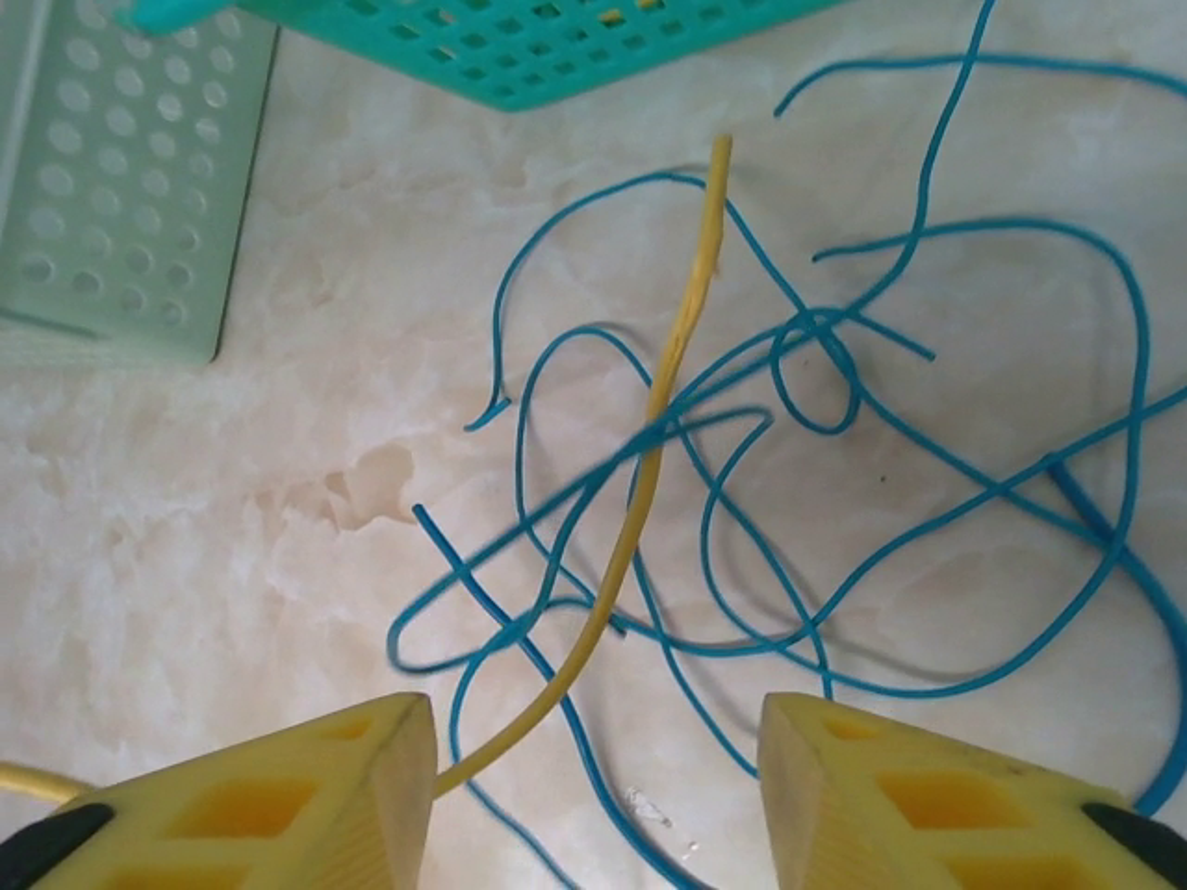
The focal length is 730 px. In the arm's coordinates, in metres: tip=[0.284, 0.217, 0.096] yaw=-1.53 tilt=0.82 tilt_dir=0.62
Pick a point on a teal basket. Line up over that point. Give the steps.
Teal basket: at (509, 54)
Going straight down, the gripper lands at: (785, 674)
Error right in the image ≈ -0.052 m
Error up in the image ≈ 0.155 m
Image right, in the arm's axes = (cos(yaw), sin(yaw)) = (cos(-1.53), sin(-1.53)) = (0.041, -0.999)
Image up, in the arm's axes = (-sin(yaw), cos(yaw)) = (0.999, 0.041)
Move = error right × image right + error up × image up = -0.052 × (0.041, -0.999) + 0.155 × (0.999, 0.041) = (0.153, 0.058) m
New position = tip + move = (0.284, 0.217) + (0.153, 0.058) = (0.437, 0.275) m
Length of the move = √(0.153² + 0.058²) = 0.164 m
Lined up before the move (within 0.02 m)? 0.164 ≥ 0.02, so no
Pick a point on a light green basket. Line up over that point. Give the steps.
Light green basket: at (130, 130)
Going straight down, the gripper lands at: (785, 674)
Error right in the image ≈ -0.202 m
Error up in the image ≈ 0.176 m
Image right, in the arm's axes = (cos(yaw), sin(yaw)) = (cos(-1.53), sin(-1.53)) = (0.041, -0.999)
Image up, in the arm's axes = (-sin(yaw), cos(yaw)) = (0.999, 0.041)
Move = error right × image right + error up × image up = -0.202 × (0.041, -0.999) + 0.176 × (0.999, 0.041) = (0.168, 0.209) m
New position = tip + move = (0.284, 0.217) + (0.168, 0.209) = (0.452, 0.426) m
Length of the move = √(0.168² + 0.209²) = 0.268 m
Lined up before the move (within 0.02 m)? 0.268 ≥ 0.02, so no
